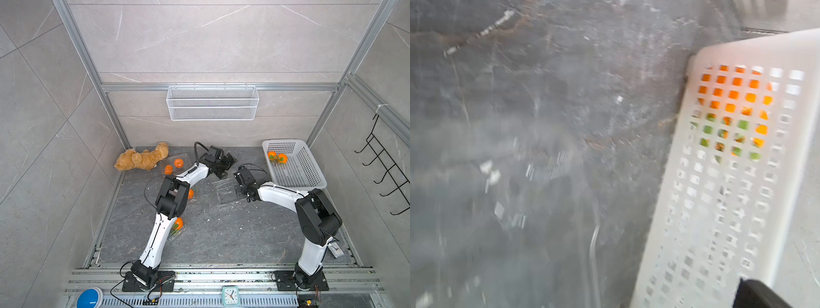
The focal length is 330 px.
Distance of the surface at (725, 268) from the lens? About 11.2 inches from the camera.
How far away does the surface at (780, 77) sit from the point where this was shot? I'd estimate 10.6 inches.
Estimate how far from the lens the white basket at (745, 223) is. The camera is 10.9 inches from the white basket at (745, 223).
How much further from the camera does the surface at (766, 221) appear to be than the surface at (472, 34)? It's 6.0 inches farther away.
